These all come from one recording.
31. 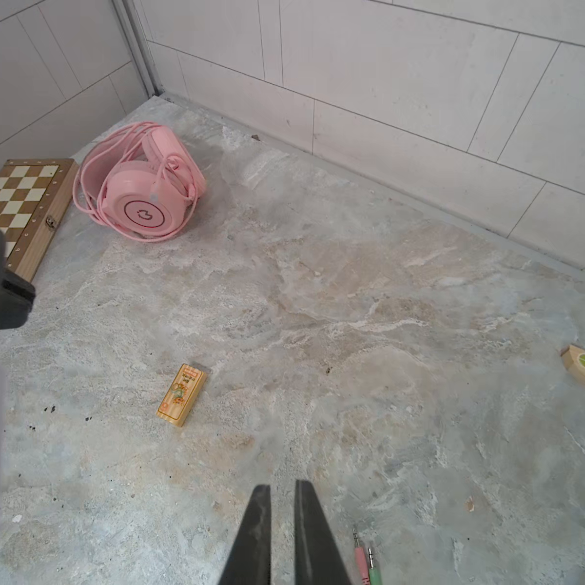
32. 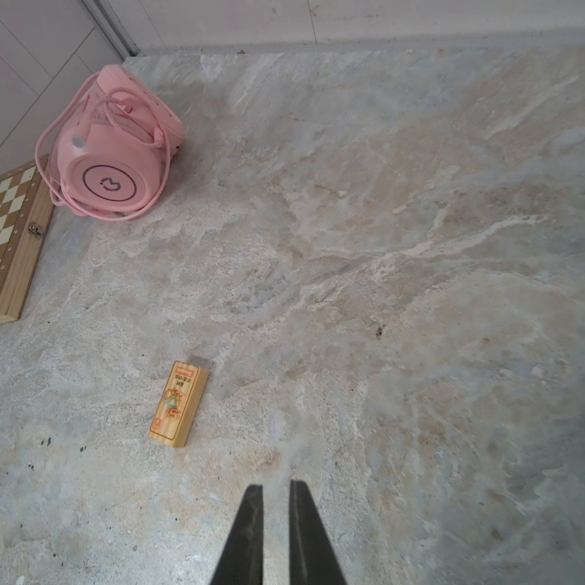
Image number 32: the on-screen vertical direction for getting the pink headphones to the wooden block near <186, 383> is down
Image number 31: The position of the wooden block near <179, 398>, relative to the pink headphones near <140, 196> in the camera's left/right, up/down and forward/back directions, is 6.7 cm to the right, 22.6 cm down and 5.5 cm back.
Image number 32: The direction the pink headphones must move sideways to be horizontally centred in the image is right.
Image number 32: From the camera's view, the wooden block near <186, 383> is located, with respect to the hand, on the left.
